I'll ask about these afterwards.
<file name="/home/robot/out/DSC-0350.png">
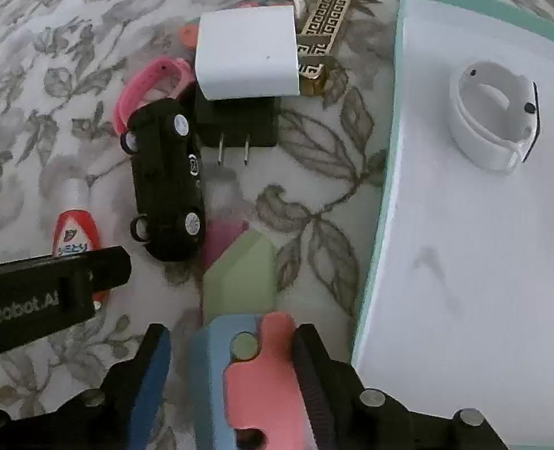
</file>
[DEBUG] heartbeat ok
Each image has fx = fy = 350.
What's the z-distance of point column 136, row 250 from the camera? 16.6 cm.
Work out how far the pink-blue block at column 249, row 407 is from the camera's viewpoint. 10.4 cm.
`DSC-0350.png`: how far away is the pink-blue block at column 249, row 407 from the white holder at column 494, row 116 18.2 cm.
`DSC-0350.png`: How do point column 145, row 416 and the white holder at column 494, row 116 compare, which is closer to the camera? Point column 145, row 416.
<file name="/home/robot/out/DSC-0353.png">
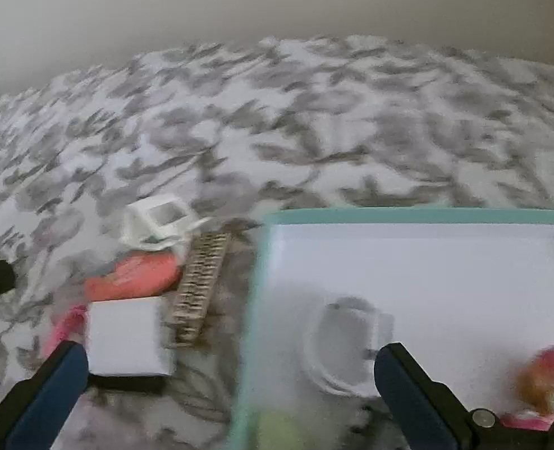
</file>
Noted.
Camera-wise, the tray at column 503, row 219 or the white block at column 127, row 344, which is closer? The white block.
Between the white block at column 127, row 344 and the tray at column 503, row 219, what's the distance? 24.7 cm.
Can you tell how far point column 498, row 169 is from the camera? 25.4 cm.
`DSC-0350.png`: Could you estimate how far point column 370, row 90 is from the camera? 17.4 cm.
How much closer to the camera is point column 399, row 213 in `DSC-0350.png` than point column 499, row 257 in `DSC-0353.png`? 5.9 cm.
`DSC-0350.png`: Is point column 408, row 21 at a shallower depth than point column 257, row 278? No.
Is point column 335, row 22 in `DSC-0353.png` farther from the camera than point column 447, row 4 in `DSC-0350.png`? Yes.
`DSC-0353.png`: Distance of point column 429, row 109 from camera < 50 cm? Yes.
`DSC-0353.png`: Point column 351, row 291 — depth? 21.1 cm.
